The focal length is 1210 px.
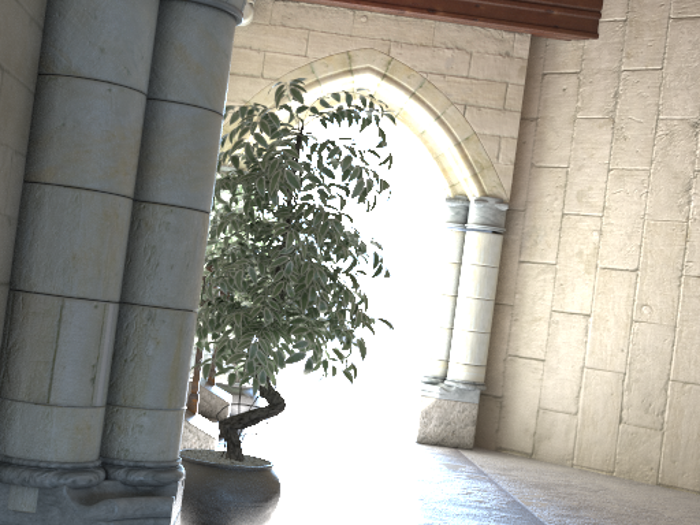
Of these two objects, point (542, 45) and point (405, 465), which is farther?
point (542, 45)

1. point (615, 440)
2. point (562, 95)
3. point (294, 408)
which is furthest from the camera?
point (294, 408)

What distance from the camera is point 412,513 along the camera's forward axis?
5.40 metres

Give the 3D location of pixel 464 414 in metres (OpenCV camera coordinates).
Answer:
(0.79, 1.06, 8.43)

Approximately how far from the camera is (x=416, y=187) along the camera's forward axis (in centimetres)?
1036

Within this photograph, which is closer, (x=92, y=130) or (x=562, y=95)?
(x=92, y=130)

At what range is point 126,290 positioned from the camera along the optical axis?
8.91ft

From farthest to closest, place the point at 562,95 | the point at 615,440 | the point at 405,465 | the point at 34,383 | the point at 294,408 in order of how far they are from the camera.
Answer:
the point at 294,408
the point at 562,95
the point at 615,440
the point at 405,465
the point at 34,383

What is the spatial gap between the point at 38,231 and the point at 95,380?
34 cm

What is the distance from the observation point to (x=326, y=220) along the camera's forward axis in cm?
388

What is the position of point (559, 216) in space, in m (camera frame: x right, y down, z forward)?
(1.46, -0.32, 8.49)

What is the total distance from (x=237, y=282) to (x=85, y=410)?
51.8 inches

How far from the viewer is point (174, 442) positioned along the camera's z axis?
2784mm

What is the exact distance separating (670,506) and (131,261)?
16.1 feet

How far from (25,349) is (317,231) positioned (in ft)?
4.85

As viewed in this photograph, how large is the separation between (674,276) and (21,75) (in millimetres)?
6112

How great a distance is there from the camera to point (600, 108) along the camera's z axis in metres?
8.37

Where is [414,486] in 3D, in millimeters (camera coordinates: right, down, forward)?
(337, 1163, 6282)

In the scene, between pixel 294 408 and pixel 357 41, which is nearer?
pixel 357 41

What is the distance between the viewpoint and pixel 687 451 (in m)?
7.68

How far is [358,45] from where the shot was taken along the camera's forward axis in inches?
334

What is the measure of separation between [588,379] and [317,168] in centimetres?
442

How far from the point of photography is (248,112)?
410 centimetres
